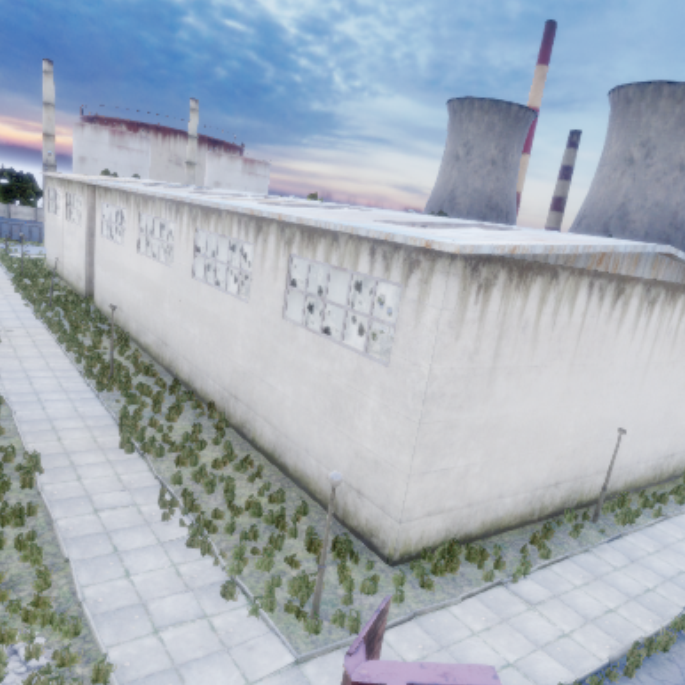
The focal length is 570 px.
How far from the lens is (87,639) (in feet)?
34.3

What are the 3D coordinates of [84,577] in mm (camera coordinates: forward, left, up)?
(12202, 5594, -5156)

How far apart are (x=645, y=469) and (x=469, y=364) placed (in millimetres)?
12145

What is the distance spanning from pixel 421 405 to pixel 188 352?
49.1ft

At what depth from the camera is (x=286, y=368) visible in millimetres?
18337

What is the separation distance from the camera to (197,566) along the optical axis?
13054mm

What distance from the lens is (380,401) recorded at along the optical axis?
1440 cm

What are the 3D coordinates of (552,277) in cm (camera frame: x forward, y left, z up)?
(1466, -547, 162)

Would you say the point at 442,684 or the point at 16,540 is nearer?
the point at 442,684

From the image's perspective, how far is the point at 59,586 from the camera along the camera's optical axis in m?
11.8

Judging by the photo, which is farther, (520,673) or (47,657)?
(520,673)

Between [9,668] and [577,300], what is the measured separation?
15124 mm

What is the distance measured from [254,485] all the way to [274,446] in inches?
74.2

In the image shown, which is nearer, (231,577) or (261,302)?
(231,577)

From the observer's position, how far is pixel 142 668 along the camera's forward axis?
993 centimetres

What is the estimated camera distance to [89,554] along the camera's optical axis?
1302 centimetres

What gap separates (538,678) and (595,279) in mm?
10395

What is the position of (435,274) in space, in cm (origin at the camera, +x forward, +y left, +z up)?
(1284, -212, 147)

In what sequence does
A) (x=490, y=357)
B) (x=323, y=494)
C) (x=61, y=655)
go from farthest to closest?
(x=323, y=494), (x=490, y=357), (x=61, y=655)

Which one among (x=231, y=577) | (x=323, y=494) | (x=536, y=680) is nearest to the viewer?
(x=536, y=680)

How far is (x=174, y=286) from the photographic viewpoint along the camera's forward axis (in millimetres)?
26697

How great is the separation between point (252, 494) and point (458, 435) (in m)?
6.03

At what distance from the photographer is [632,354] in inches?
711
